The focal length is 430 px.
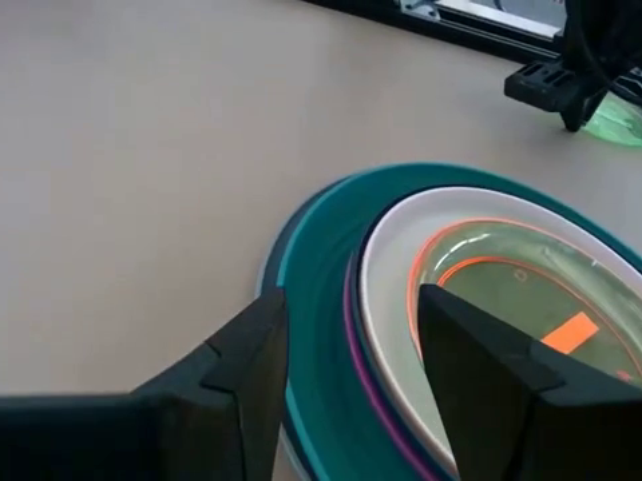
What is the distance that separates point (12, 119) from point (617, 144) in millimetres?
556

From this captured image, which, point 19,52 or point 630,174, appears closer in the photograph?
point 19,52

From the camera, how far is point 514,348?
0.238 ft

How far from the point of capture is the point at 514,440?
0.214 feet

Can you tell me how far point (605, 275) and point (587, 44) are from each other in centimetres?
25.1

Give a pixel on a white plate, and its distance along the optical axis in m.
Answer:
(395,269), 0.212 m

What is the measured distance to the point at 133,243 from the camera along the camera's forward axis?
0.776ft

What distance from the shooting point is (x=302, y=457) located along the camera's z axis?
0.158 m

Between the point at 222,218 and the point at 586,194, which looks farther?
the point at 586,194

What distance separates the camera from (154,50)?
1.214 feet

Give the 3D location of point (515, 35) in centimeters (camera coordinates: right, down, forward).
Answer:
(26.2, -27.7, 59.2)

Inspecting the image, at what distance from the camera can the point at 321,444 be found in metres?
0.160

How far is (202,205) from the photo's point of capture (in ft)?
0.879

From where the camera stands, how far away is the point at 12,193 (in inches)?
9.36

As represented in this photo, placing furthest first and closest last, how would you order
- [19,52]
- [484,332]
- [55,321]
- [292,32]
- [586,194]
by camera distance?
[292,32] > [586,194] > [19,52] > [55,321] > [484,332]

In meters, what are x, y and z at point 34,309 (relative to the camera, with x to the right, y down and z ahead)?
(-0.134, 0.032, 0.197)

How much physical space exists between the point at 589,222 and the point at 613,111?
0.326 meters

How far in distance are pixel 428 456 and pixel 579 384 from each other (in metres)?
0.113

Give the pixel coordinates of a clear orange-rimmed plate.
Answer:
(522, 286)
